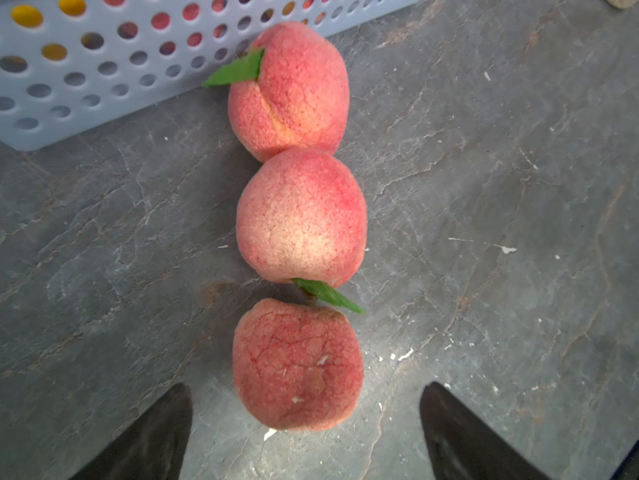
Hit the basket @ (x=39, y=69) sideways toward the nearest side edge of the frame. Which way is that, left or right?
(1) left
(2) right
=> (1)
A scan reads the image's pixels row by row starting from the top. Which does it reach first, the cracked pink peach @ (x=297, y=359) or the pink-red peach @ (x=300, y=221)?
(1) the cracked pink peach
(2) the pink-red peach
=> (2)
